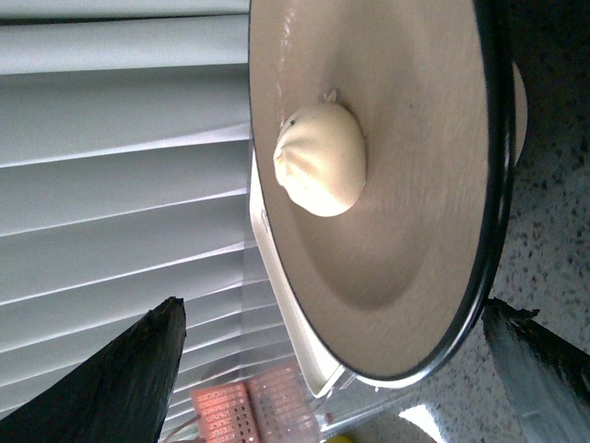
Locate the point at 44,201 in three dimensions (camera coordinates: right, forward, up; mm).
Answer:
(-335, 485, 33)

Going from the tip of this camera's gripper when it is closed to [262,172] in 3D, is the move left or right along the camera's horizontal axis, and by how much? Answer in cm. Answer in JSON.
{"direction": "left", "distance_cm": 3.3}

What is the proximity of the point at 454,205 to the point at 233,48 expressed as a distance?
0.376 metres

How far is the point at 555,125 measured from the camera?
0.374 ft

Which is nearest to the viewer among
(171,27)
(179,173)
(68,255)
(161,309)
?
(161,309)

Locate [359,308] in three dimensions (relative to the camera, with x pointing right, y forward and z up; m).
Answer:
(0.032, 0.181, -0.041)

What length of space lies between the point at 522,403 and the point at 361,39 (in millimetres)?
144

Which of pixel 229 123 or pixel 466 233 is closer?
pixel 466 233

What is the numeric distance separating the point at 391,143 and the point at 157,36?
320 mm

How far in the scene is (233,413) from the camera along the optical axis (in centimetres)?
111.0

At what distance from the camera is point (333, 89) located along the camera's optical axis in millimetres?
187

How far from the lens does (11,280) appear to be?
573mm

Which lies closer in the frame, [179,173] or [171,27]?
[171,27]

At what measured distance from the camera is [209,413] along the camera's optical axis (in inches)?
43.06

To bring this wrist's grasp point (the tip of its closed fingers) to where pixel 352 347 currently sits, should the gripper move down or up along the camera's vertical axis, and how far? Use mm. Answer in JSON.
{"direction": "down", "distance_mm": 36}

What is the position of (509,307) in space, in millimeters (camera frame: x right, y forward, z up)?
(54, 92, -21)

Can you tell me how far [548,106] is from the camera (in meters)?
0.115

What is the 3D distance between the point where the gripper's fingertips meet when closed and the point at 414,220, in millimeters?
62

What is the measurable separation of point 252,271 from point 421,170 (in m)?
0.577

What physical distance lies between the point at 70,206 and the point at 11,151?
0.368 feet

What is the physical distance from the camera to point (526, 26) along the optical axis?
0.116 metres

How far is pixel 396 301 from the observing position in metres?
0.148

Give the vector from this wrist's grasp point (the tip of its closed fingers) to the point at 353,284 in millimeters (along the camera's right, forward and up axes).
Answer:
(22, 92, -8)

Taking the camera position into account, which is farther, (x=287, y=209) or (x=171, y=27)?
(x=171, y=27)

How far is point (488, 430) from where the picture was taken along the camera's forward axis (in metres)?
0.169

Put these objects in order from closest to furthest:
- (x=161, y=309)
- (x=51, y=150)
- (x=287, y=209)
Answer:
(x=161, y=309) → (x=287, y=209) → (x=51, y=150)

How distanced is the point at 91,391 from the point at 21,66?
1.326ft
